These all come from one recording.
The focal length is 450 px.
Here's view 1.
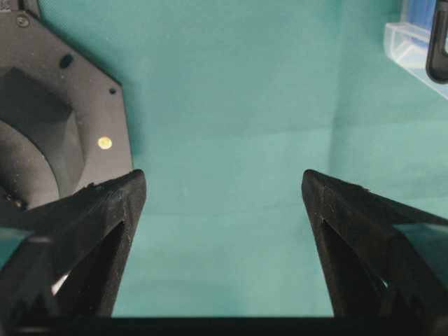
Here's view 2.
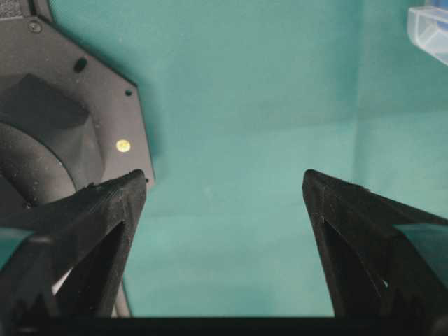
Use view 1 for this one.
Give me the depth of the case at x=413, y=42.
Around 12.9 inches.
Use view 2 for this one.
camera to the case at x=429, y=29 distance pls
Around 12.6 inches.
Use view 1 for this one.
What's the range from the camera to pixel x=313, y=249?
Around 18.3 inches.
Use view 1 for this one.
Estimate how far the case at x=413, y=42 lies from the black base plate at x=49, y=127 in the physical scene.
Around 11.1 inches.
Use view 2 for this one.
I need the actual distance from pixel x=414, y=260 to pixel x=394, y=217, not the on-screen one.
Around 0.9 inches.
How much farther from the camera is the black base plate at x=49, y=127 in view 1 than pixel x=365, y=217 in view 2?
9.1 inches.
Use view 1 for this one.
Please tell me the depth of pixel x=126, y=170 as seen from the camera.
Around 15.4 inches.
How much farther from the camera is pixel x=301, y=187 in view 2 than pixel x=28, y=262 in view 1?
12.5 inches.
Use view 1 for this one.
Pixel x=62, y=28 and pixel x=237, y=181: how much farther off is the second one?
Around 3.2 inches.
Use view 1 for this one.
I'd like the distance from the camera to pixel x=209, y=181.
Around 16.2 inches.
